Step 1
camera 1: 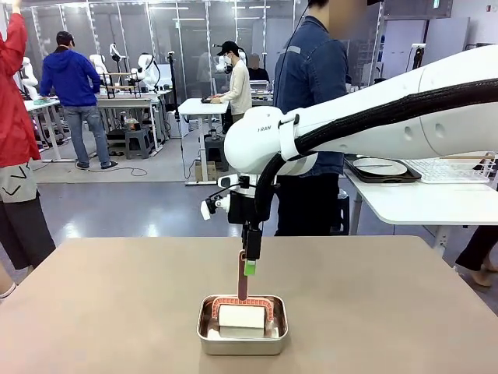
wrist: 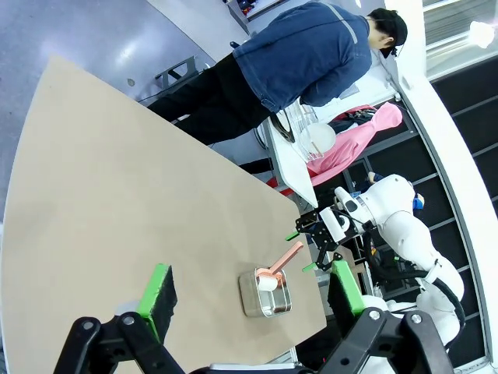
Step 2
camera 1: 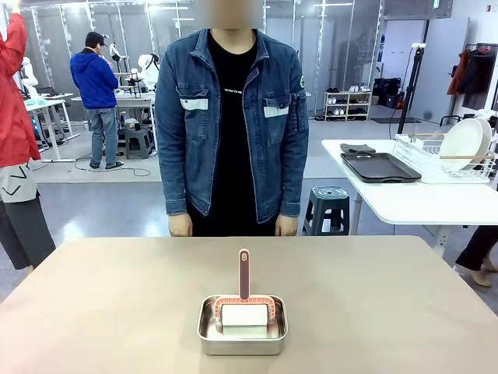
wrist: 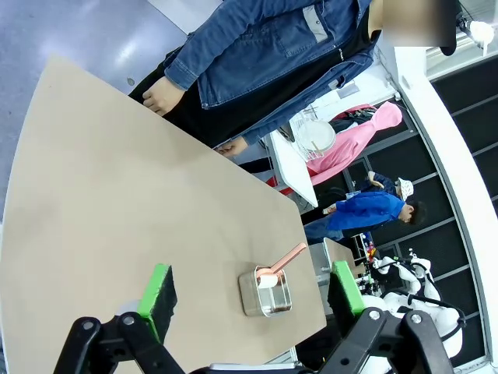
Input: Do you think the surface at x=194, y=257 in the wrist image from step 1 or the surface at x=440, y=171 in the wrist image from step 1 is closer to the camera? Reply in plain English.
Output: The surface at x=194, y=257 in the wrist image from step 1.
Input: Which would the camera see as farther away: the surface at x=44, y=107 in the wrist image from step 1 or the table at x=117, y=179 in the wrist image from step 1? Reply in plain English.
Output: The table at x=117, y=179 in the wrist image from step 1, it's more distant.
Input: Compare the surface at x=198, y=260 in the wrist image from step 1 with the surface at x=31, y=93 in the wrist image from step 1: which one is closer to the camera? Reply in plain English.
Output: Going with the surface at x=198, y=260 in the wrist image from step 1.
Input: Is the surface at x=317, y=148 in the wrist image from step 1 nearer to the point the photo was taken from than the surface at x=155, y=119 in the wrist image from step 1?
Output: No
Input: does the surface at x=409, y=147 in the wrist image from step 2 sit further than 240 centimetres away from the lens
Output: Yes
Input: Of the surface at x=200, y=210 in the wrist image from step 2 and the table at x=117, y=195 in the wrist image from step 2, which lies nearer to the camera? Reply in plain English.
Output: The table at x=117, y=195 in the wrist image from step 2, I think.
